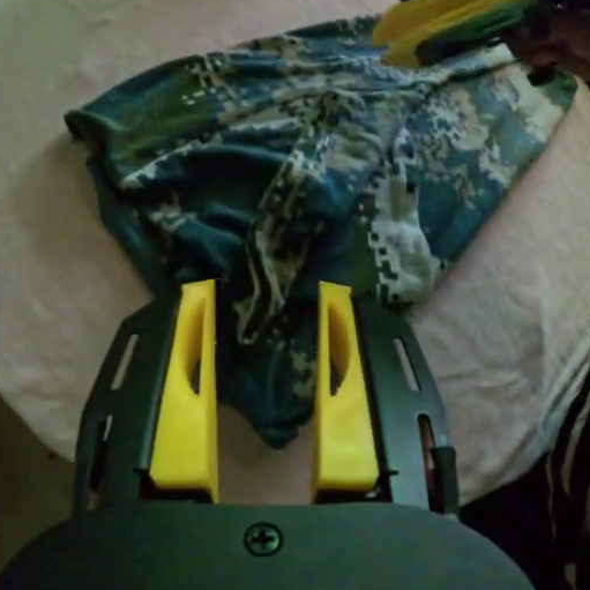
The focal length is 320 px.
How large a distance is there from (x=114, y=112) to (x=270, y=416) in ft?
0.87

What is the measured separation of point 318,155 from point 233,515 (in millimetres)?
238

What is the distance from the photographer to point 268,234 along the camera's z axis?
0.22m

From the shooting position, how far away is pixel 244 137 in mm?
236

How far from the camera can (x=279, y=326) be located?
0.22 meters

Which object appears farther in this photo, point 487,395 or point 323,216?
point 487,395

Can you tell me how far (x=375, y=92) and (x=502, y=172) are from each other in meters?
0.16

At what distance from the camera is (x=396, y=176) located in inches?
10.21

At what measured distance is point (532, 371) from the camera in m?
0.28

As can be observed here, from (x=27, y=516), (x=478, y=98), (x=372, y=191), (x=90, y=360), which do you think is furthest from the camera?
(x=27, y=516)

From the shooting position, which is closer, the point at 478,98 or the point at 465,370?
the point at 465,370

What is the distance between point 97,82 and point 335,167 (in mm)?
243

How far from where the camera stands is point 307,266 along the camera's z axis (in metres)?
0.23

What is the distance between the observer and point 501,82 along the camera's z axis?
339mm

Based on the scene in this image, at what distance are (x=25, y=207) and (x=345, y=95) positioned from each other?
0.952 feet

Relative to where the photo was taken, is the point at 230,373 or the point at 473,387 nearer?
the point at 230,373

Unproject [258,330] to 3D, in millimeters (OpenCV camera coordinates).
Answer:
(-25, 24, 219)

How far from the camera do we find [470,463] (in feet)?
0.83

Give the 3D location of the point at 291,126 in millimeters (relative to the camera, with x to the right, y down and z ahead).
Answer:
(-1, -138, 244)

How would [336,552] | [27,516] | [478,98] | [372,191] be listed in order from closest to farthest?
[336,552] → [372,191] → [478,98] → [27,516]

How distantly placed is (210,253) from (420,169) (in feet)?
0.67

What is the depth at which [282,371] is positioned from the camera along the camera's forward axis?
0.719 ft

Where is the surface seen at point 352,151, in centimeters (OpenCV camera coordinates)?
(4.7, -11.3, 24.1)
